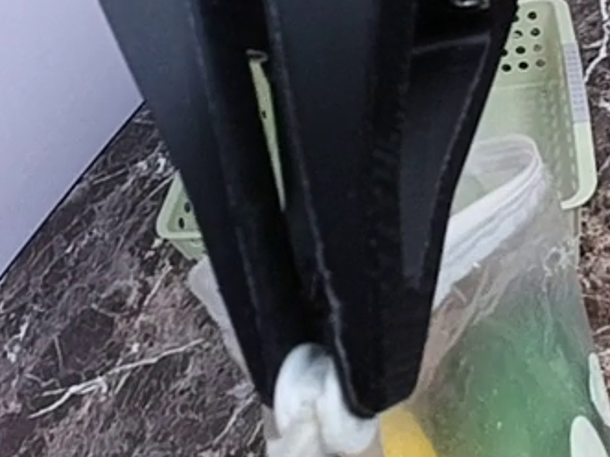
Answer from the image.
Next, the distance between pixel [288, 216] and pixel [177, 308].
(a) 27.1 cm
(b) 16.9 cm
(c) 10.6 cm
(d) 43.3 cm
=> d
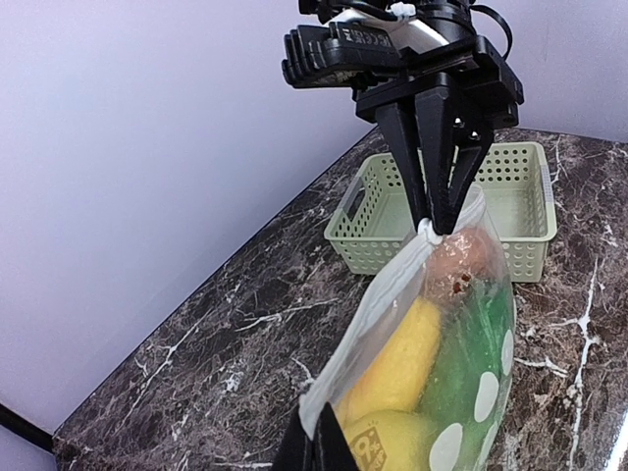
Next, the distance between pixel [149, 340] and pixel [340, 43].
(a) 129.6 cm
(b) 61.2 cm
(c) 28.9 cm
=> b
